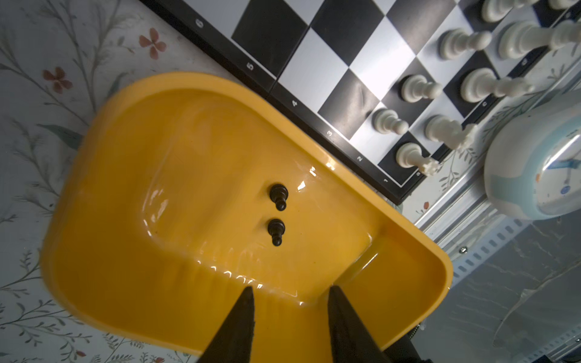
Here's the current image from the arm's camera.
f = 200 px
How much left-right adjustment before the fingers are lined up with the small black pawn at pixel (275,228)? -> left 1.1 cm
is the board at pixel (327,57) left of the jaws -> no
In a straight line, how far is the yellow tray at pixel (158,245) from the fingertips? -> 13.7 cm
